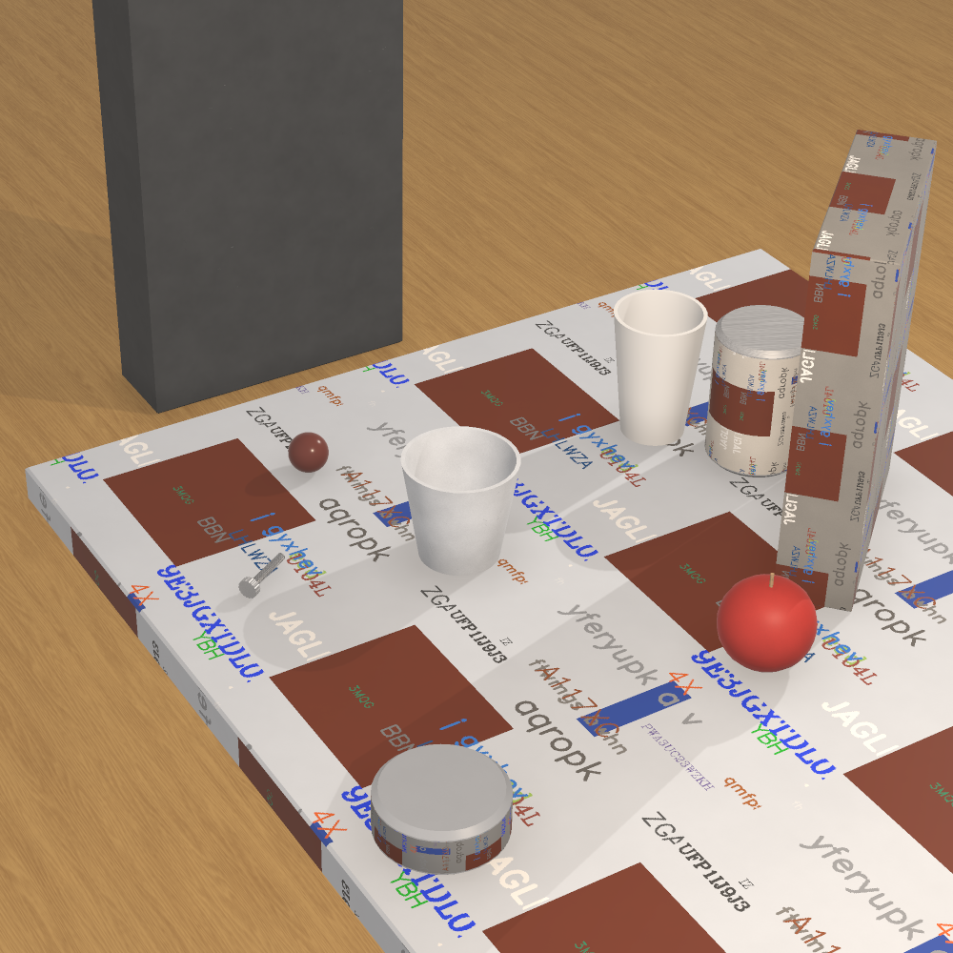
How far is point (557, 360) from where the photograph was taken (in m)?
1.834

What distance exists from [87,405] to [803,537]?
5.947 feet

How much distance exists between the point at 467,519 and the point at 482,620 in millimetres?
70

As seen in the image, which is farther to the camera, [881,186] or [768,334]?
[768,334]

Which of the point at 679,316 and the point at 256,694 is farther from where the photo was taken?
the point at 679,316

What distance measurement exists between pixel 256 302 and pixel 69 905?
104.5 centimetres

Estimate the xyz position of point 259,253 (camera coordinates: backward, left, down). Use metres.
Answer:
(-3.120, 0.296, -0.305)

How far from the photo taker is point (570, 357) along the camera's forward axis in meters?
1.838

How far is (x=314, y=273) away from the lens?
3.188 meters

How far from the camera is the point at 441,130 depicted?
3.929m

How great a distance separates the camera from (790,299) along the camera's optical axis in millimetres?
1923

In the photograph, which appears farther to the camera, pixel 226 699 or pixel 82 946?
pixel 82 946

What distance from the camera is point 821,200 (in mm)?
3737

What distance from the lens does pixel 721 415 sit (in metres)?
1.683

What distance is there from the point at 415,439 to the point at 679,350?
222mm

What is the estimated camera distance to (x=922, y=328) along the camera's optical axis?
340.1 centimetres

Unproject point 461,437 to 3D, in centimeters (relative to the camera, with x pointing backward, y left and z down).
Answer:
(-160.7, 1.0, -2.7)
